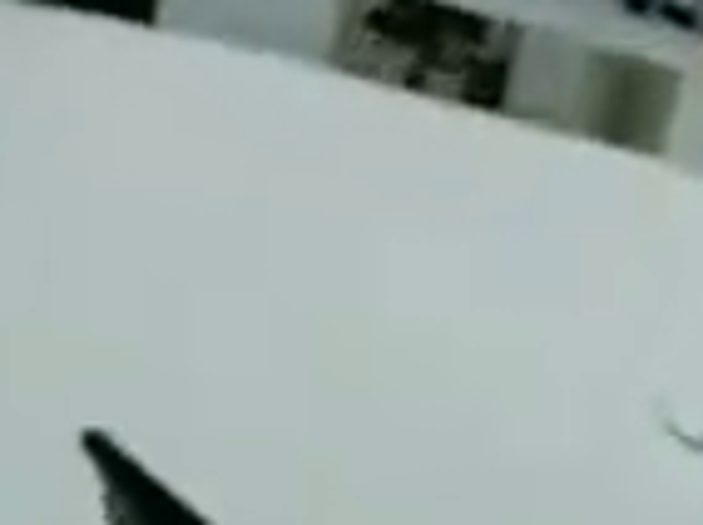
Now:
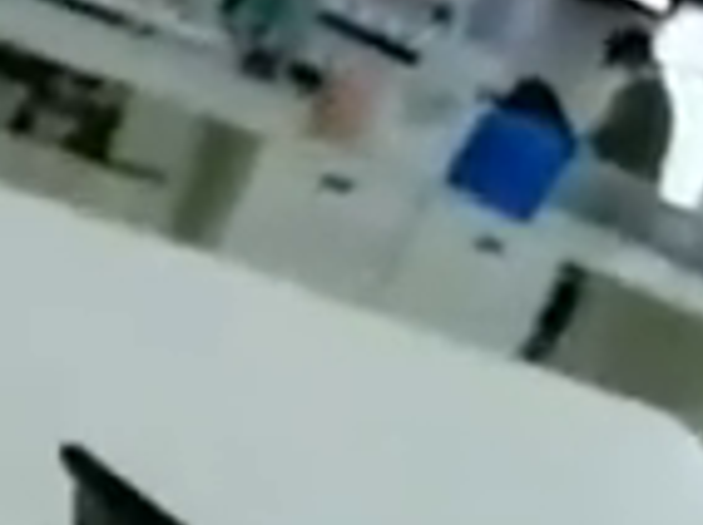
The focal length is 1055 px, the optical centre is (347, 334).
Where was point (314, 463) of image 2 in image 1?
out of view
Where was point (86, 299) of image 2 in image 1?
[635, 215]
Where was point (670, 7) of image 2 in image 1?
out of view
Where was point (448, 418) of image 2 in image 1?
out of view
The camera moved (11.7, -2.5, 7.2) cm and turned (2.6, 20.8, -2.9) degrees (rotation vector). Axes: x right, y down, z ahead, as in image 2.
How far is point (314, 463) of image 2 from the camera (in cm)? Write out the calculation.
Same point in image 1: out of view, so can't triangulate
Depth ~ 63.9 cm
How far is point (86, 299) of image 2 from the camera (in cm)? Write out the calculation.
Same point in image 1: (635, 215)
Lens distortion: too large to triangulate
Depth ~ 73.4 cm
